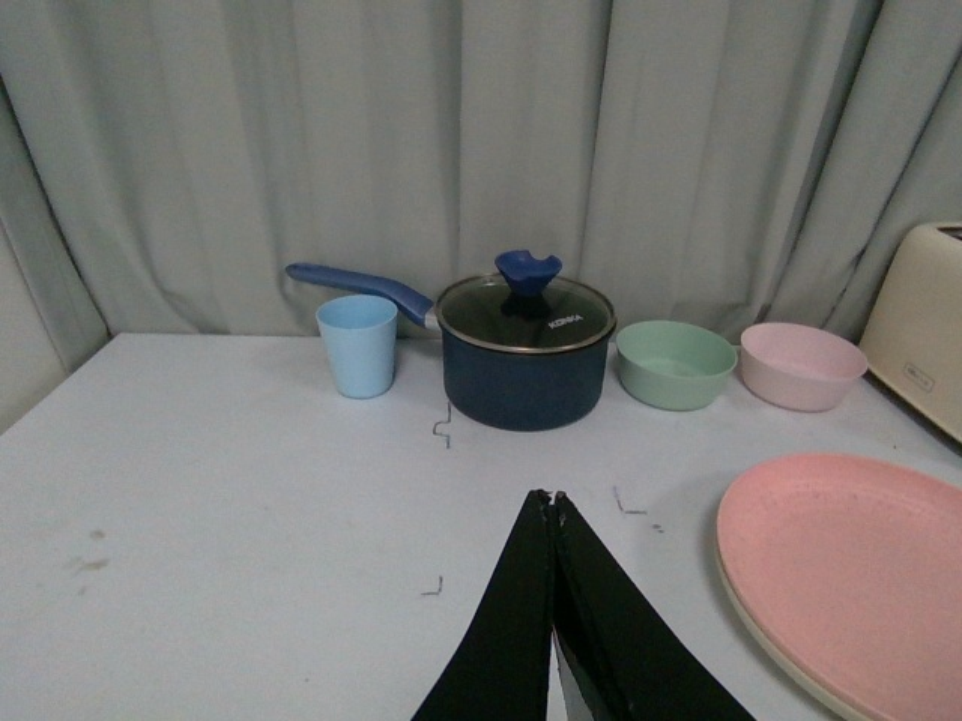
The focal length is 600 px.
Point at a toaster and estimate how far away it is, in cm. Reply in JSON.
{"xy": [910, 344], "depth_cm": 58.2}
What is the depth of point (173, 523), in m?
0.451
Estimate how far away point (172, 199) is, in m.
0.592
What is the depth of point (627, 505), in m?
0.473
